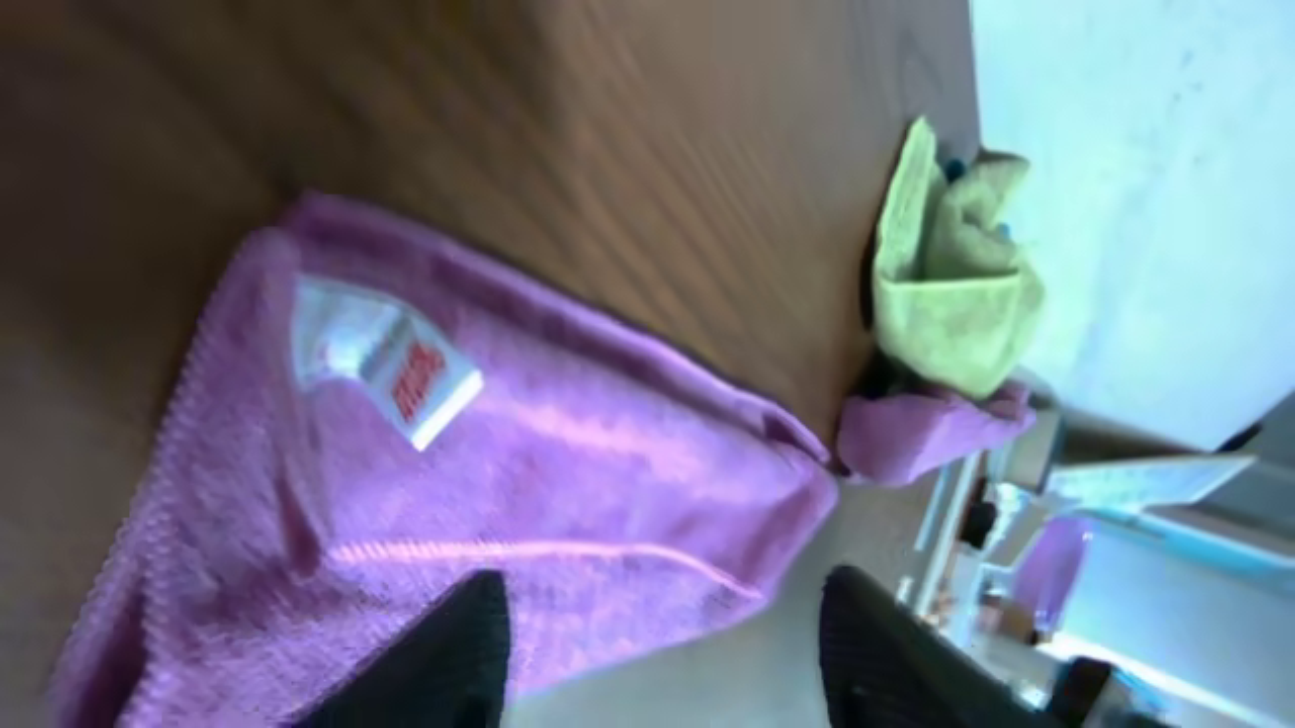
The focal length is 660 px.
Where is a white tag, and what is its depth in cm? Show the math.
Pixel: (367, 340)
Endpoints: (295, 313), (465, 406)
Apparent size = √((465 - 295)² + (406 - 313)²) = 194 px
Actual size ≈ 3.6 cm
Depth = focal length × actual size / apparent size = 660 × 3.6 / 194 = 12.2 cm
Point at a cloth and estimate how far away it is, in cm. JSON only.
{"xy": [956, 282], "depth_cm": 41.3}
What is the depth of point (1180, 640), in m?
2.037
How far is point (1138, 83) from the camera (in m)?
0.504
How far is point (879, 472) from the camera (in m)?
0.453
